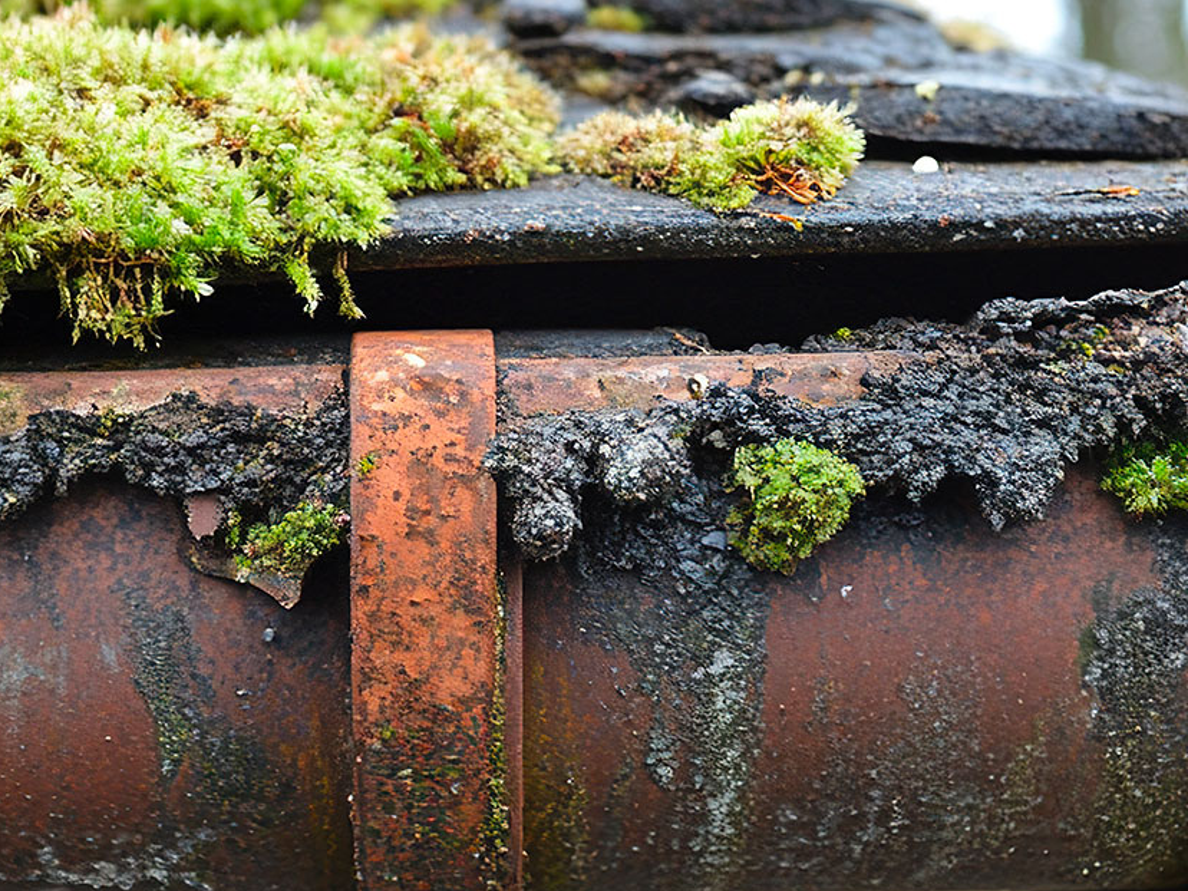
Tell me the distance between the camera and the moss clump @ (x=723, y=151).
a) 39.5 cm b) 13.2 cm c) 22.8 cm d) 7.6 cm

c) 22.8 cm

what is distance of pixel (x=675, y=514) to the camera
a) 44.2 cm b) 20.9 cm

b) 20.9 cm

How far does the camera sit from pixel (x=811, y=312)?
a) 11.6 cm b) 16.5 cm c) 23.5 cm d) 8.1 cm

c) 23.5 cm

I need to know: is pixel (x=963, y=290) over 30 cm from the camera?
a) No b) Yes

a) No

